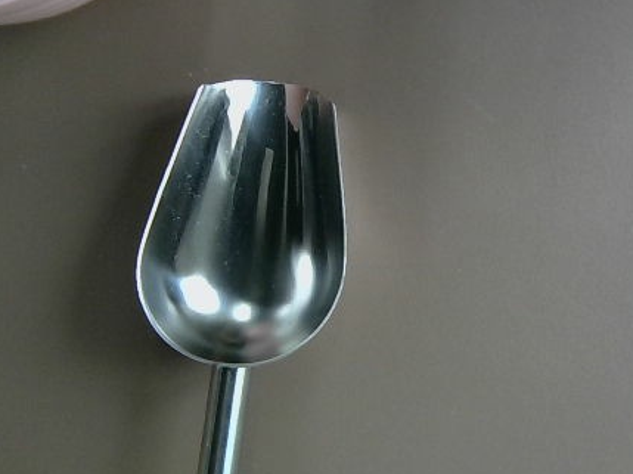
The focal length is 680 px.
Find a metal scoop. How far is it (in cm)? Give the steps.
Position in the image: (241, 259)
Edges: (138, 295), (297, 348)
Span in the image = √((297 − 138)² + (348 − 295)²) = 168 px
Real span ≈ 7.9 cm
Distance = focal length × real span ÷ span in the image = 680 × 7.9 ÷ 168 = 32.0 cm
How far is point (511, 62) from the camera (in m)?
0.374
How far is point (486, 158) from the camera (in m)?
0.373
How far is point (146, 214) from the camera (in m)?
0.365
